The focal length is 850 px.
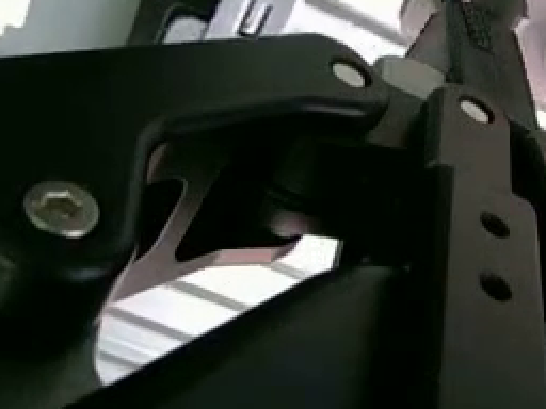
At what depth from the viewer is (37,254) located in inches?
3.00

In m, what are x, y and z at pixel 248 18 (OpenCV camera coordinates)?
(-0.006, -0.044, 0.198)

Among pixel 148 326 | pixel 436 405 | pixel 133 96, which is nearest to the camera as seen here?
pixel 436 405

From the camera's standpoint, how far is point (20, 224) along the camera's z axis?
7.8 cm

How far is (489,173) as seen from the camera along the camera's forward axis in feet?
0.350

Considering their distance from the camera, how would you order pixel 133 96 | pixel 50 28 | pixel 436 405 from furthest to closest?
pixel 50 28 > pixel 133 96 > pixel 436 405

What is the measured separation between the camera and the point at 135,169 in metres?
0.089

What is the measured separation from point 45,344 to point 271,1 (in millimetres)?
128

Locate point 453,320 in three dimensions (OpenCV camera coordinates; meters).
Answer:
(0.017, 0.011, 0.079)

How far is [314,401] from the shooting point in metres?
0.076

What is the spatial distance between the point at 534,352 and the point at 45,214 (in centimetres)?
4.7

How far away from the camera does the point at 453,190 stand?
0.097 m

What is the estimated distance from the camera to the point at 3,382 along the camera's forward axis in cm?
7.9

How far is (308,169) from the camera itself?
114 millimetres

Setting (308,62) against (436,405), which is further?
(308,62)

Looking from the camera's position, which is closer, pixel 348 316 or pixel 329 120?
pixel 348 316

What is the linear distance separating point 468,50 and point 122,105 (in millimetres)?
72

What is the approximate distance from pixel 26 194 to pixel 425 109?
2.45 inches

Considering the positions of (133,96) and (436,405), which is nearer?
(436,405)

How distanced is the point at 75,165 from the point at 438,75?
0.237 feet

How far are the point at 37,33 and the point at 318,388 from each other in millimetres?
173

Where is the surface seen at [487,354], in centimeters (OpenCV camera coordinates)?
(1.9, 1.4, 7.7)

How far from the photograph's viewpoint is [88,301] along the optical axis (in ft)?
0.263
